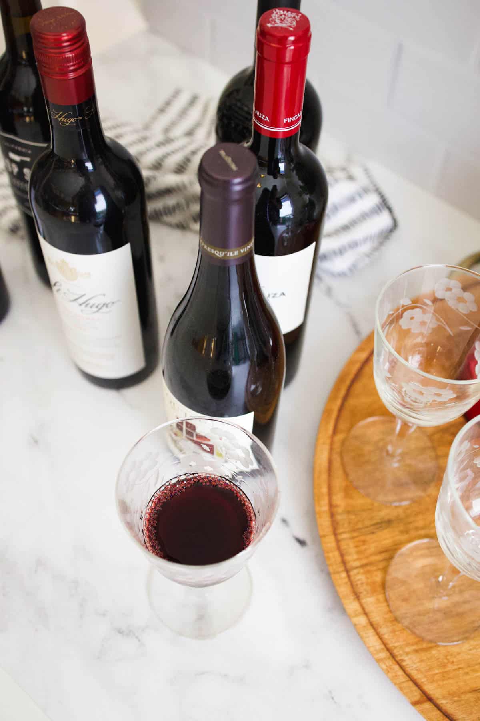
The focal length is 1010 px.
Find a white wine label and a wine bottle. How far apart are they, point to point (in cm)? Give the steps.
White wine label: at (97, 310), depth ≈ 66.4 cm
Wine bottle: at (90, 215), depth ≈ 61.7 cm
Gap in the image plane ≈ 5.6 cm
Depth gap = 66.4 - 61.7 = 4.7 cm
Straight-line distance = √(gap in the image plane² + depth gap²) = √(5.6² + 4.7²) = 7.3 cm
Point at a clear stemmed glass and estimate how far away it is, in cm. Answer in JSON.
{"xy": [165, 465], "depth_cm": 63.1}
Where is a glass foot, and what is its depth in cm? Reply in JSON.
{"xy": [199, 603], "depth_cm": 66.2}
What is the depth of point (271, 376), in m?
0.650
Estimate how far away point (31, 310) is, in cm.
81.5
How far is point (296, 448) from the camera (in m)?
0.729
